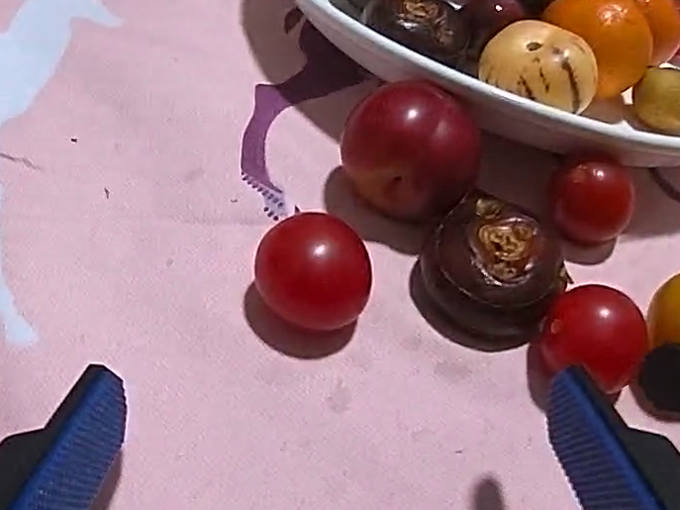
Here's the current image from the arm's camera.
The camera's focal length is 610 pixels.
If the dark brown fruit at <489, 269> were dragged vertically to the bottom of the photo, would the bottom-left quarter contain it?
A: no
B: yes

A

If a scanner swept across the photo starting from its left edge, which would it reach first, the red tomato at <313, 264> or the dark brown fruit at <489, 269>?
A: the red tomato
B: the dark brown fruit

A

